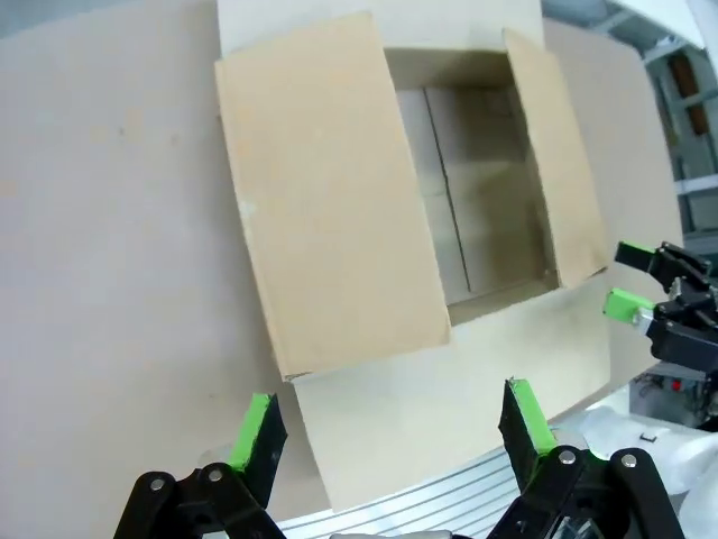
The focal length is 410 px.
Between the surface at <689, 328> and the surface at <37, 131>, the one that comes first in depth is the surface at <689, 328>.
The distance from the camera to the surface at <113, 389> comes out to 13.2 inches.
From the lens, the surface at <201, 422> is about 14.2 inches away.
The depth of the surface at <258, 44> is 11.1 inches.
